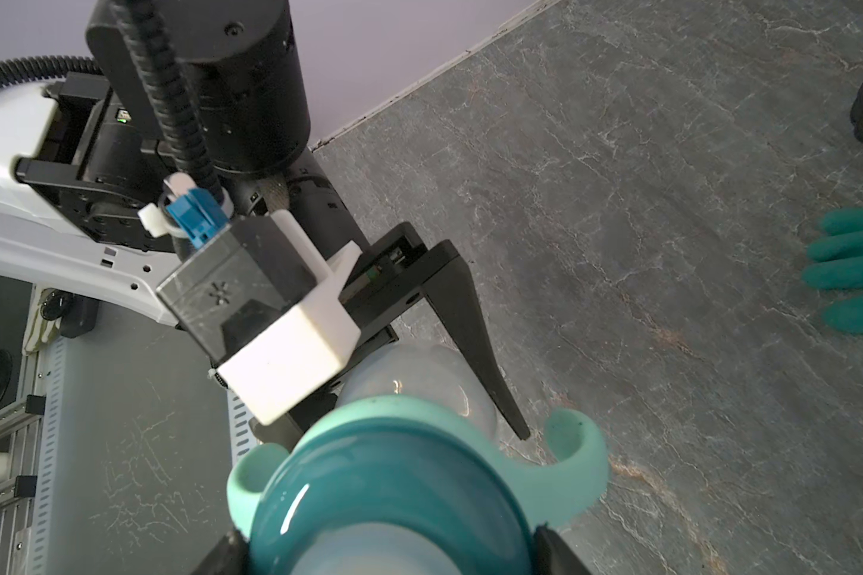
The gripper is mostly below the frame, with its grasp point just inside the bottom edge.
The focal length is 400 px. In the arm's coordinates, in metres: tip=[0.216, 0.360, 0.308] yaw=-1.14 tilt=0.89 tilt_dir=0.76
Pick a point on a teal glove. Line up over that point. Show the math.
Teal glove: at (859, 259)
Going straight down, the gripper lands at: (511, 511)
Gap right in the image ≈ 0.266 m
Gap up in the image ≈ 0.165 m
Image right, in the arm's axes = (cos(yaw), sin(yaw)) = (cos(-1.14), sin(-1.14)) = (0.418, -0.909)
Image up, in the arm's axes = (-sin(yaw), cos(yaw)) = (0.909, 0.418)
Move = gap right × image right + gap up × image up = 0.266 × (0.418, -0.909) + 0.165 × (0.909, 0.418) = (0.261, -0.173) m
Target = tip + move = (0.216, 0.360) + (0.261, -0.173) = (0.477, 0.187) m
Distance to move = √(0.261² + (-0.173)²) = 0.313 m
Already lined up (within 0.02 m)? 0.313 ≥ 0.02, so no
